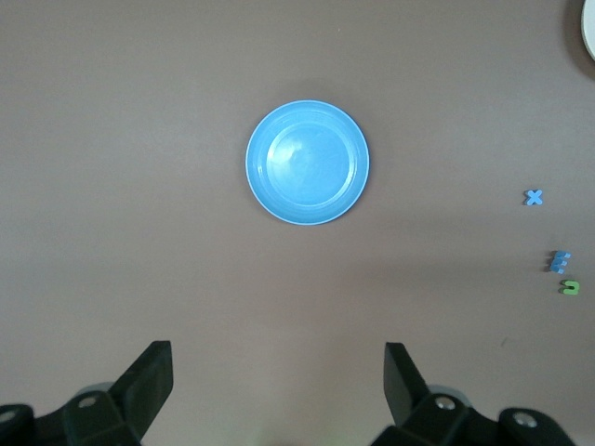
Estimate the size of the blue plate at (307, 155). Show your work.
Physical size ≈ 19.8 cm
Edge pixels: (307, 100), (307, 224)
Size in the image = 224 − 100 = 124 px
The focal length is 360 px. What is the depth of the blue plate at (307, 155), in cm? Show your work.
Distance from the camera = focal length × physical size / size in the image = 360 × 19.8 / 124 = 57.5 cm
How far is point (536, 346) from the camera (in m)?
0.630
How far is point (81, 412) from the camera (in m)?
0.100
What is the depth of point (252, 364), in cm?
66.3
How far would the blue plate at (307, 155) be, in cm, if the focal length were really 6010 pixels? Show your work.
Distance from the camera = focal length × physical size / size in the image = 6010 × 19.8 / 124 = 959.7 cm
